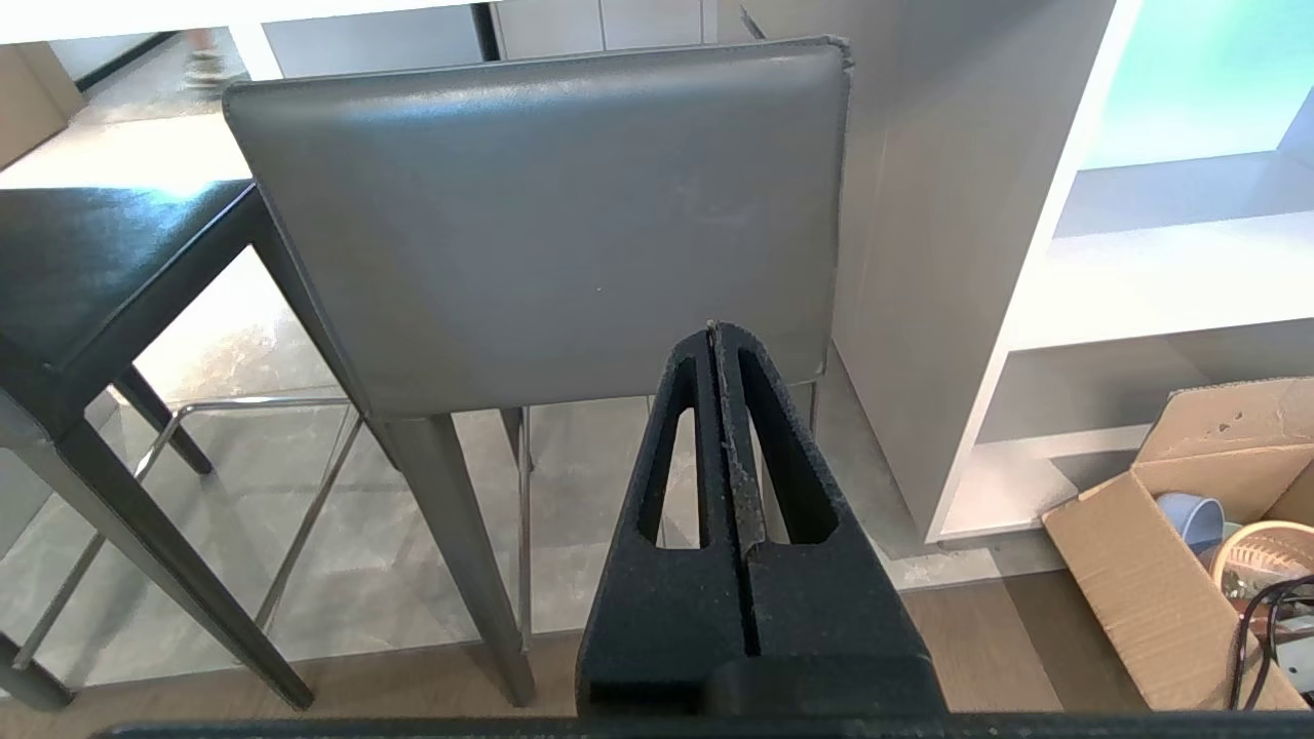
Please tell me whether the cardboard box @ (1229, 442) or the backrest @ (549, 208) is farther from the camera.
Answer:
cardboard box
